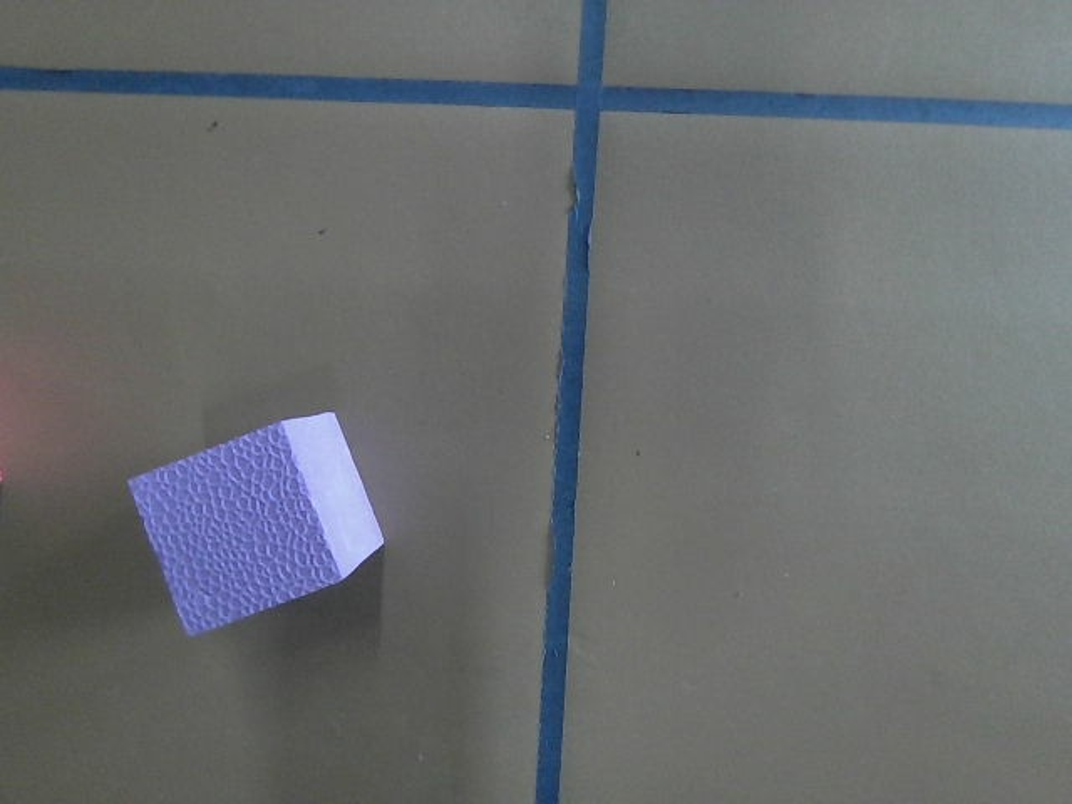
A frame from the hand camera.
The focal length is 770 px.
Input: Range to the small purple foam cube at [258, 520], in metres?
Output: 0.277 metres
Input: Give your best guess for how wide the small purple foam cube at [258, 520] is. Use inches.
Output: 3.1 inches
